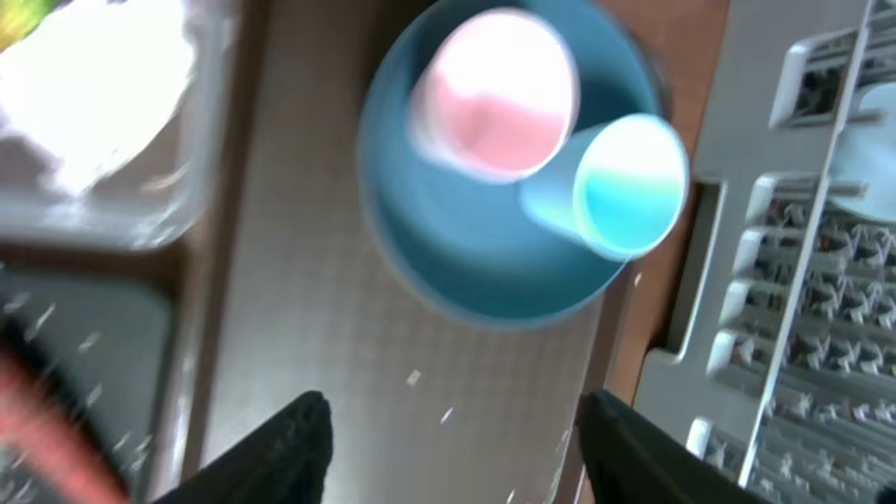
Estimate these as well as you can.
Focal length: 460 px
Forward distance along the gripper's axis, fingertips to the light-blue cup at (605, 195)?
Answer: approximately 20.8 cm
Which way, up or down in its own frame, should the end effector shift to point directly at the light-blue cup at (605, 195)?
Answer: down
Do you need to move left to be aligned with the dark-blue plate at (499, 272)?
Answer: nope
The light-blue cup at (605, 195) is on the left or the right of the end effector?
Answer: right
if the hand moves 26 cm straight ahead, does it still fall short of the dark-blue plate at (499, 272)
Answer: nope
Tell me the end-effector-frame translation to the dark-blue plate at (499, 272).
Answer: right by 3.3 cm, down by 7.9 cm, forward by 20.7 cm
